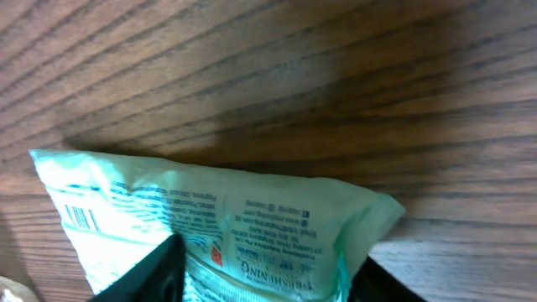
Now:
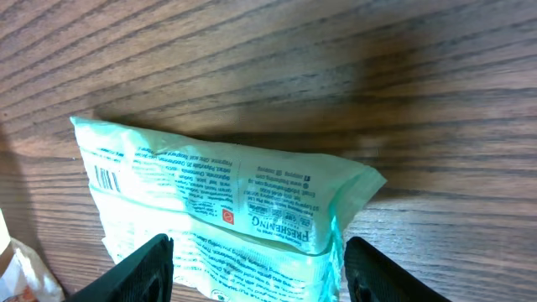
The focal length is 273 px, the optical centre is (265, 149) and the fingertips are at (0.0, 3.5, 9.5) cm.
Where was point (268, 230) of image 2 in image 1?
[260, 280]
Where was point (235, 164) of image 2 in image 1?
[220, 199]
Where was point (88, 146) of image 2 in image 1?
[54, 183]
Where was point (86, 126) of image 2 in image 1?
[50, 159]
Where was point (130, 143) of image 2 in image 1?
[102, 176]
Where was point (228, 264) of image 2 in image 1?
out of view
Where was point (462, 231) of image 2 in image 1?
[492, 262]
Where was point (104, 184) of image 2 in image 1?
[79, 223]
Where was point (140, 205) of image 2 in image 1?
[124, 241]
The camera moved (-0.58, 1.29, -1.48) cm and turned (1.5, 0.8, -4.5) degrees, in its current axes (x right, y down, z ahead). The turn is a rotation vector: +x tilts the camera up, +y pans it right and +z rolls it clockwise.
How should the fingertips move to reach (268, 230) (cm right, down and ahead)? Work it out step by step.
Match in image 1: (260, 280)
Lens distortion: small
Corrected for the turn = (260, 280) rotated by (-1.5, -0.8, 4.5) degrees = (245, 288)
Disparity in y = 288 - 230 = 58 px
Pixels from centre = 288 - 149 = 139 px
Depth = (focal length * move down - pixels from centre * move ahead) / disparity = (273 * 1.29 - 139 * (-1.48)) / 58 = (352.17 - (-205.72)) / 58 = 557.89 / 58 = 9.6 cm
Right of the camera = (x - centre x) * depth / focal length = (268 - 265) * 9.6 / 273 = 0.1 cm
Down from the camera = (y - centre y) * depth / focal length = (230 - 149) * 9.6 / 273 = 2.8 cm
From the fingertips = (right, down, depth) - fingertips = (0.1, 2.8, 9.6) - (0.0, 3.5, 9.5) = (0.1, -0.7, 0.1) cm
Would closing now pinch that exact spot? yes
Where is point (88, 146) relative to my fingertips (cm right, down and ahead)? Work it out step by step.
Match in image 1: (54, 183)
Lens distortion: small
Corrected for the turn = (54, 183) rotated by (-1.5, -0.8, 4.5) degrees = (45, 174)
Disparity in x = 45 - 88 = -43 px
Pixels from centre = 45 - 265 = -220 px
Depth = (focal length * move right - pixels from centre * move ahead) / disparity = (273 * (-0.58) - (-220) * (-1.48)) / (-43) = (-158.34 - 325.6) / (-43) = -483.94 / (-43) = 11.3 cm
Right of the camera = (x - centre x) * depth / focal length = (88 - 265) * 11.3 / 273 = -7.3 cm
Down from the camera = (y - centre y) * depth / focal length = (146 - 149) * 11.3 / 273 = -0.1 cm
From the fingertips = (right, down, depth) - fingertips = (-7.3, -0.1, 11.3) - (0.0, 3.5, 9.5) = (-7.3, -3.6, 1.8) cm
Would closing now pinch that exact spot? no
